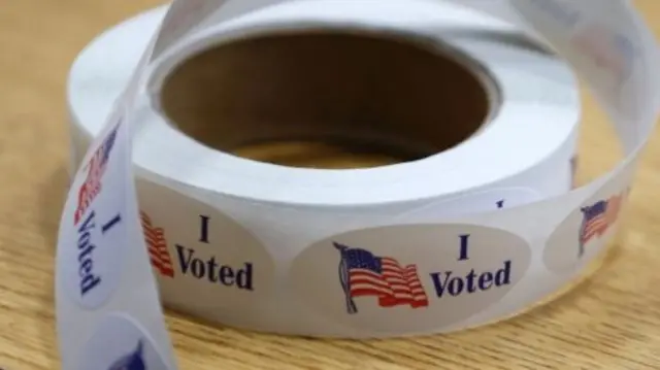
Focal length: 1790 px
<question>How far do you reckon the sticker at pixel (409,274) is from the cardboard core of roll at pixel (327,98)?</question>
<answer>Approximately 10.2 centimetres.</answer>
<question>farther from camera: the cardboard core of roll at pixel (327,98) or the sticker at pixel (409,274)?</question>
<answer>the cardboard core of roll</answer>
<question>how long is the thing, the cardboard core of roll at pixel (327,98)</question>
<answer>That's around 7.9 centimetres.</answer>
